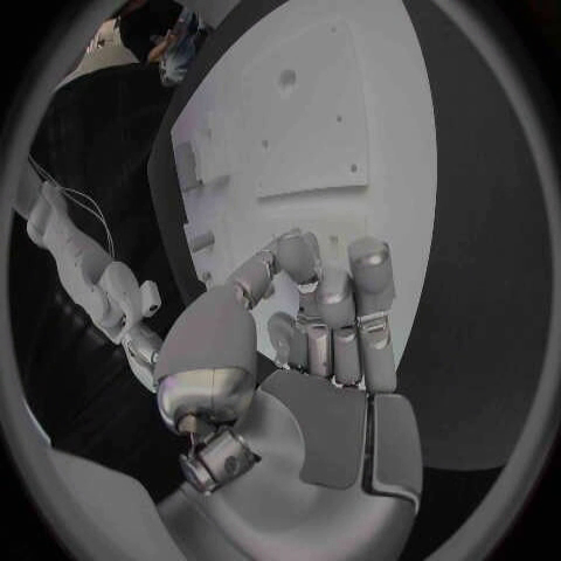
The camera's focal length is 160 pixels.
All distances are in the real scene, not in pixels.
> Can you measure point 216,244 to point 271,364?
About 20.7 centimeters
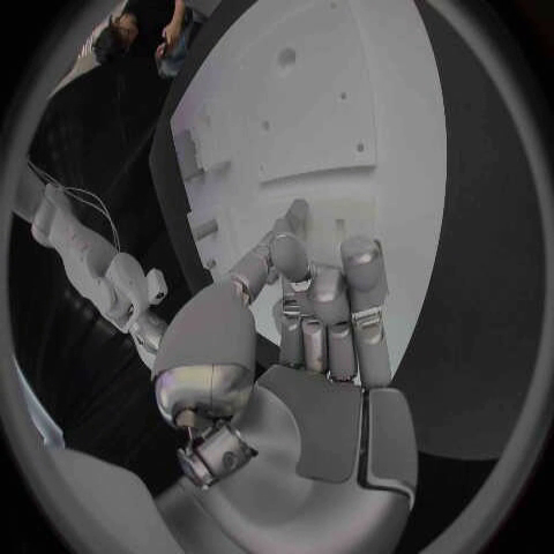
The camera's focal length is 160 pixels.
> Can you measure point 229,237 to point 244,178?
About 7.6 centimeters
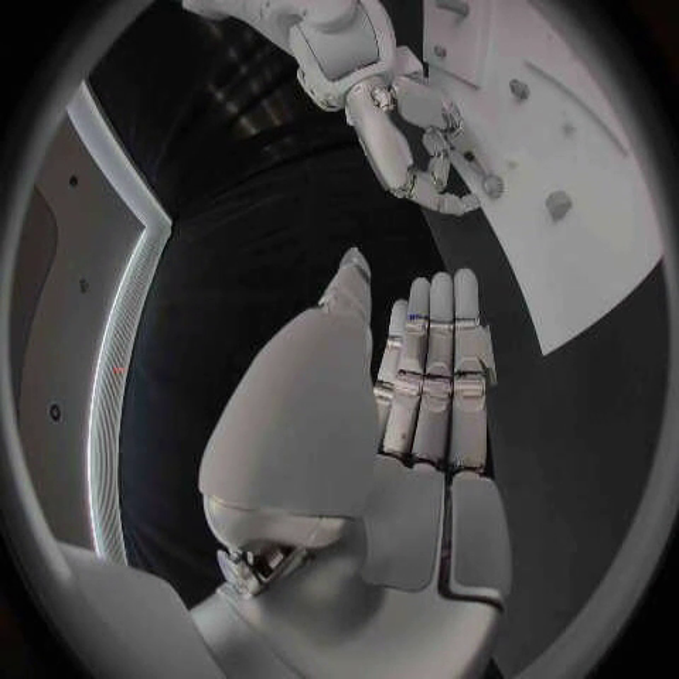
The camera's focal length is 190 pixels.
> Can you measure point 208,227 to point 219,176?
About 58.0 centimeters
